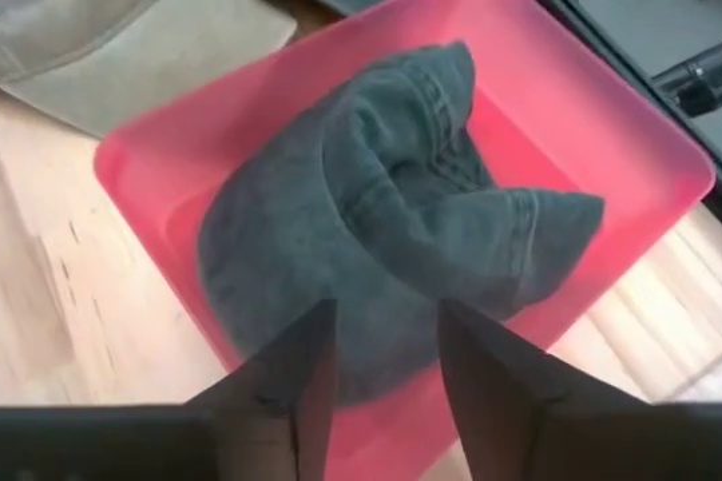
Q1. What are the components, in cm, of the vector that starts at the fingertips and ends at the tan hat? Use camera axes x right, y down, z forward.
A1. (-14.8, -11.6, 12.0)

